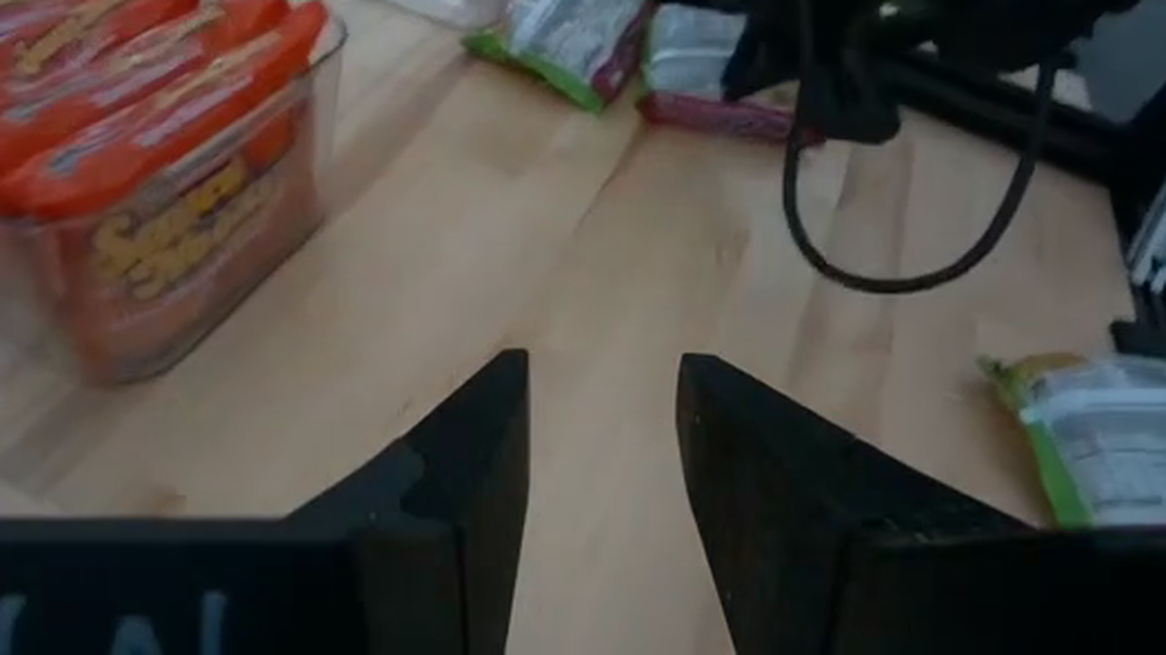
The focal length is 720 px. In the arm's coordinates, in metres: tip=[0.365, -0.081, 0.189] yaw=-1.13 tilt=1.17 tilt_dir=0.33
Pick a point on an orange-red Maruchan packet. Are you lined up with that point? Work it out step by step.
Orange-red Maruchan packet: at (183, 43)
Going straight down, the gripper lands: below the image
Gap right in the image ≈ -0.139 m
Gap up in the image ≈ 0.196 m
Image right, in the arm's axes = (cos(yaw), sin(yaw)) = (cos(-1.13), sin(-1.13)) = (0.427, -0.904)
Image up, in the arm's axes = (-sin(yaw), cos(yaw)) = (0.904, 0.427)
Move = gap right * image right + gap up * image up = -0.139 * (0.427, -0.904) + 0.196 * (0.904, 0.427) = (0.118, 0.209) m
Target = tip + move = (0.365, -0.081) + (0.118, 0.209) = (0.483, 0.128) m
Length of the move = sqrt(0.118^2 + 0.209^2) = 0.240 m
Lined up (within 0.02 m)? 0.240 >= 0.02, so no
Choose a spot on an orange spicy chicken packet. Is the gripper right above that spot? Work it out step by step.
Orange spicy chicken packet: at (169, 198)
Going straight down, the gripper lands: below the image
Gap right in the image ≈ -0.122 m
Gap up in the image ≈ 0.132 m
Image right, in the arm's axes = (cos(yaw), sin(yaw)) = (cos(-1.13), sin(-1.13)) = (0.427, -0.904)
Image up, in the arm's axes = (-sin(yaw), cos(yaw)) = (0.904, 0.427)
Move = gap right * image right + gap up * image up = -0.122 * (0.427, -0.904) + 0.132 * (0.904, 0.427) = (0.067, 0.167) m
Target = tip + move = (0.365, -0.081) + (0.067, 0.167) = (0.432, 0.086) m
Length of the move = sqrt(0.067^2 + 0.167^2) = 0.180 m
Lined up (within 0.02 m)? 0.180 >= 0.02, so no
